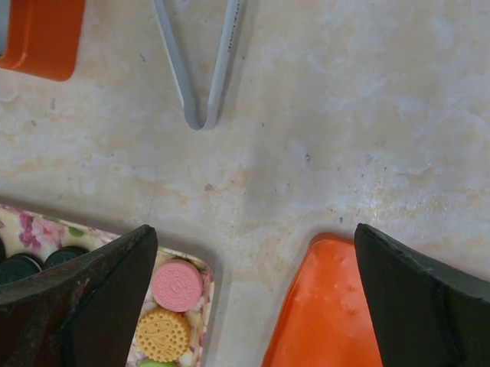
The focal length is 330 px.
Prompt: Along the approach direction, how far must the gripper still advance to reach the floral tray near x=35, y=233? Measure in metres.
Response: 0.08 meters

Prompt: Would the gripper still be short of the pink cookie near x=177, y=283 after advancing 0.02 meters in the direction it points?
Response: yes

Prompt: From the camera, how far is the orange cookie near x=163, y=325? Measure in metres.
Response: 0.28 meters

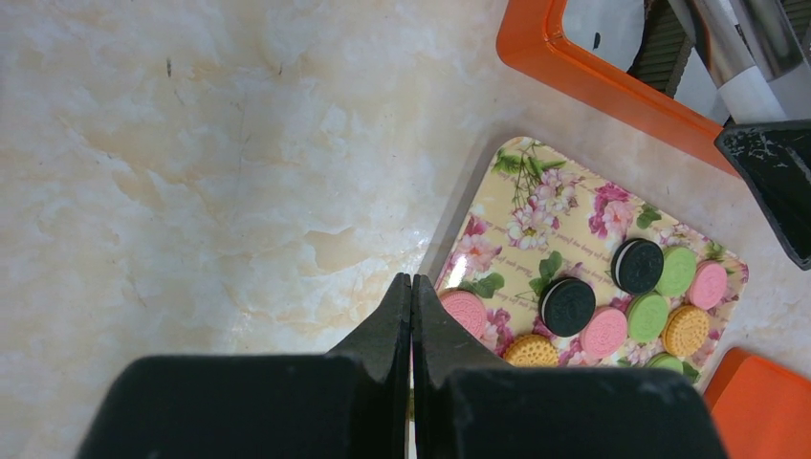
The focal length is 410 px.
Prompt: Along the approach direction, how far must the gripper still advance to reach the pink cookie near x=603, y=334? Measure in metres.
Response: 0.07 meters

Prompt: Would the gripper still be short of the orange cookie near x=685, y=332 after advancing 0.044 meters in the direction it points?
Response: yes

Prompt: From the camera, how far is the floral tray near x=553, y=217? Measure in metres.
Response: 0.31 meters

